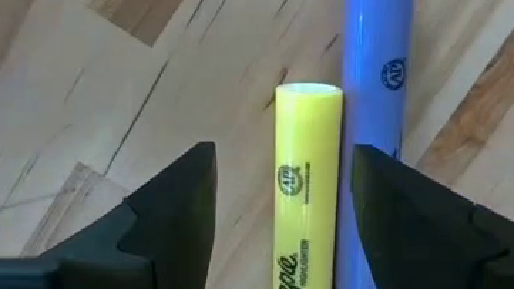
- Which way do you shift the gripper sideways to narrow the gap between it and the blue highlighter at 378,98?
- Right.
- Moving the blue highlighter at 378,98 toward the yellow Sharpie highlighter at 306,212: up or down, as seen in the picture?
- Down.
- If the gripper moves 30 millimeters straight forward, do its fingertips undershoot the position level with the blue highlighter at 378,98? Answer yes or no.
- No.
